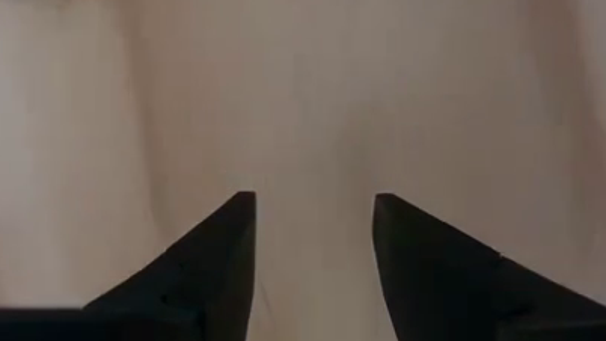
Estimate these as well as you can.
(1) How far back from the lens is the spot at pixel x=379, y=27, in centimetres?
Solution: The spot at pixel x=379, y=27 sits about 14.4 cm away.
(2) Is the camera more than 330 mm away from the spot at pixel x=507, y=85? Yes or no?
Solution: no
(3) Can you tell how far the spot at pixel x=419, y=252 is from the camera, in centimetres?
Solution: Depth: 8.2 cm.
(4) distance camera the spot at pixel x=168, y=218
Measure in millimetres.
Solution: Depth: 161 mm.
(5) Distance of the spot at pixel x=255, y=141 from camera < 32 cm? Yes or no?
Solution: yes
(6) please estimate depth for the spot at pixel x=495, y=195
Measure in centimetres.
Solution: Close to 14.3 cm.
